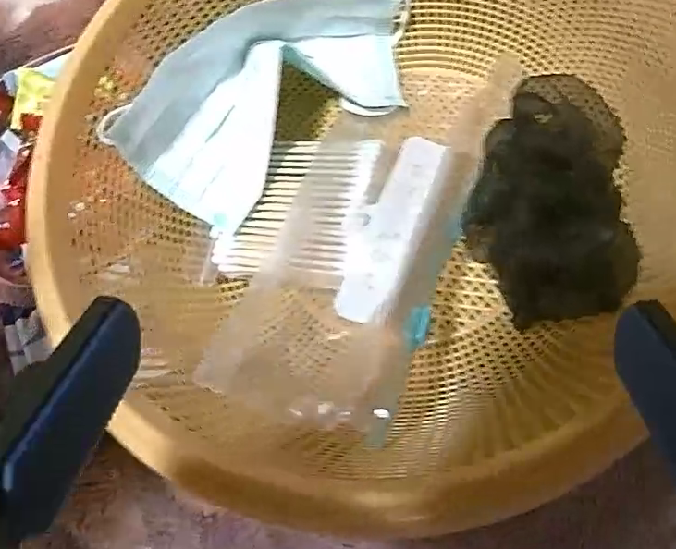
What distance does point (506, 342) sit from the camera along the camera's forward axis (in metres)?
0.232

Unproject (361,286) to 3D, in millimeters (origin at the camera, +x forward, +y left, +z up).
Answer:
(226, -9, -5)

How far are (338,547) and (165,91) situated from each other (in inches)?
8.87

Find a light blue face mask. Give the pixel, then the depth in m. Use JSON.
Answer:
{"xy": [230, 128], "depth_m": 0.267}

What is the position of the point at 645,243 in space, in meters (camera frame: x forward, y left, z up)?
(0.182, -0.109, 0.007)

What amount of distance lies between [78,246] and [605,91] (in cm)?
23.1

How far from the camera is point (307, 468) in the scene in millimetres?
165

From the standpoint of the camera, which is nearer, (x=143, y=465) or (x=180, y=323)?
(x=180, y=323)

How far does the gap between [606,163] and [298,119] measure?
159 millimetres

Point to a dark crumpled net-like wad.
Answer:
(554, 212)

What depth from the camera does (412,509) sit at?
0.136 m

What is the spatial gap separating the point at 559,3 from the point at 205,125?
0.585 feet

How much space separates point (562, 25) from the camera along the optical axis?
0.226 metres

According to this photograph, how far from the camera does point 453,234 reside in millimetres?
220

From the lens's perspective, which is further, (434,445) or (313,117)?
(313,117)

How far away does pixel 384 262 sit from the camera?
8.91 inches

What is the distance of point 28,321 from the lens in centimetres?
28.3

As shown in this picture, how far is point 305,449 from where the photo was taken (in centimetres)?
17.8

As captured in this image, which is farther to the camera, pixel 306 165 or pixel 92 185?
pixel 306 165
